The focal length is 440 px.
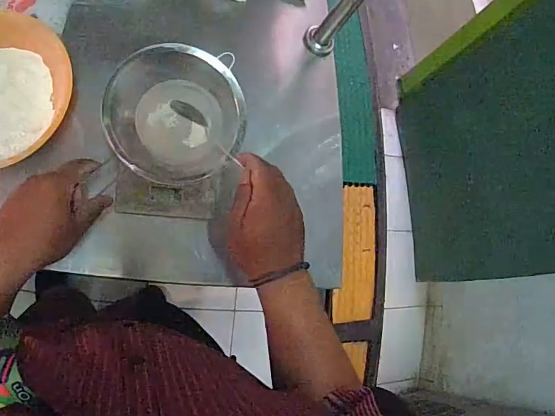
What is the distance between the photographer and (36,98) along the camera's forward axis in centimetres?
54.8

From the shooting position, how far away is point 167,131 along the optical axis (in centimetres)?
53.8

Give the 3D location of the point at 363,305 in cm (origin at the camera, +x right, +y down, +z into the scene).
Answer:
(32.3, 35.0, 154.3)

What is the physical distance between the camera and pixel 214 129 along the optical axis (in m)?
0.56

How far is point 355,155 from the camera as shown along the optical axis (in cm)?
165.9

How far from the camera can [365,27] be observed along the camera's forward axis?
175.0 cm

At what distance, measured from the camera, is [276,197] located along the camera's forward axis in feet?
1.53

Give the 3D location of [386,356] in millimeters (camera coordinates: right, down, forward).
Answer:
(433, 549, 1548)

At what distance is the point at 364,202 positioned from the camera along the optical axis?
5.281 ft

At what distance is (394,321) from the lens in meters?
1.57

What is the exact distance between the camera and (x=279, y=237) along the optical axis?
1.518 ft

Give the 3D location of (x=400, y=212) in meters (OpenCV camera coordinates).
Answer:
(0.473, 0.027, 1.636)
